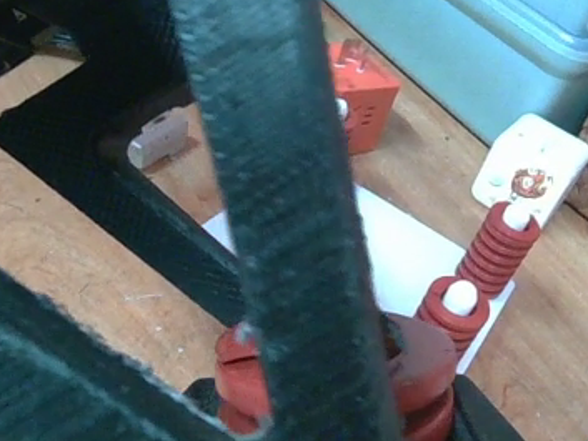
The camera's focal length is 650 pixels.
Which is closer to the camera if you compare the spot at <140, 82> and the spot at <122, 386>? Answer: the spot at <122, 386>
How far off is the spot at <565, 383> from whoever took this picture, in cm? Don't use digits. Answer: thirty-six centimetres
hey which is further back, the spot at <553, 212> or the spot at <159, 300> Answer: the spot at <553, 212>
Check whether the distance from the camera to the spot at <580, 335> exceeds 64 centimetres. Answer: nope
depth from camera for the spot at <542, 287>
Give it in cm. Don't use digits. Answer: forty-one centimetres
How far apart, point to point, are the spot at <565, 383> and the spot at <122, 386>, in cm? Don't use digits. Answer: thirty-five centimetres
